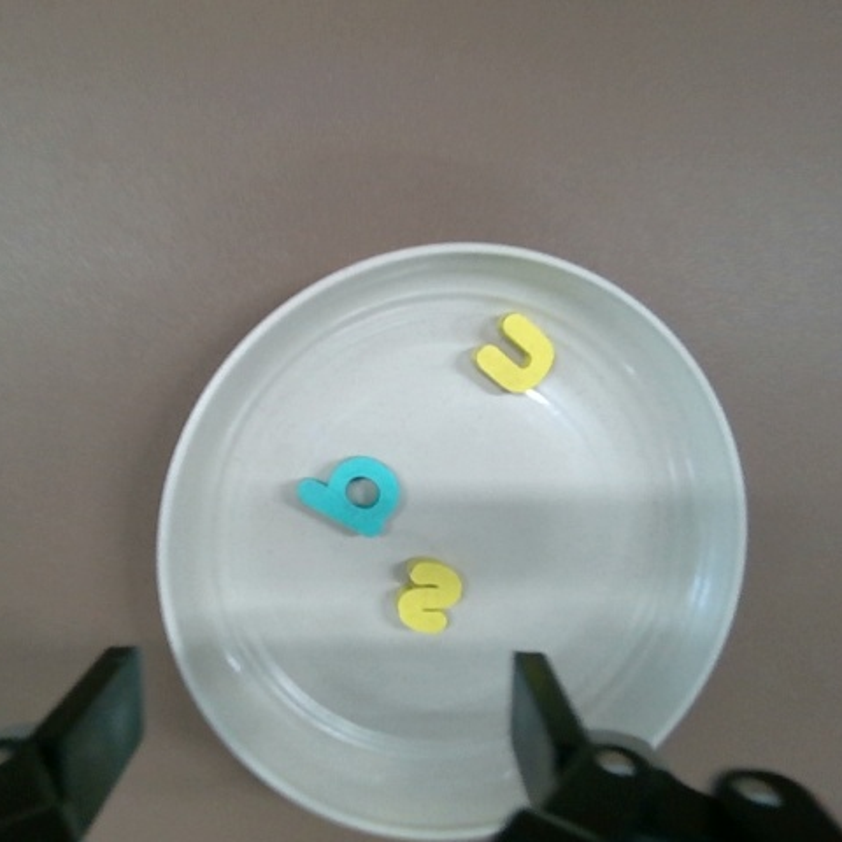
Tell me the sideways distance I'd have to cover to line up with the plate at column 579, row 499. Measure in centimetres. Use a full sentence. Compared with the fingertips, the plate at column 579, row 499 sits off to the side by 8.5 cm right.
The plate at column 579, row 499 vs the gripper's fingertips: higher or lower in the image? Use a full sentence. The plate at column 579, row 499 is higher in the image.
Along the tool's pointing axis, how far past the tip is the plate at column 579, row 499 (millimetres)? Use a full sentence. The fingertips would draw level with the plate at column 579, row 499 after a forward move of 85 mm.
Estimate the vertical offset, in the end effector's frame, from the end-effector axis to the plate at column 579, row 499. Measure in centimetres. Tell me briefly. Move the gripper 2.3 cm up.
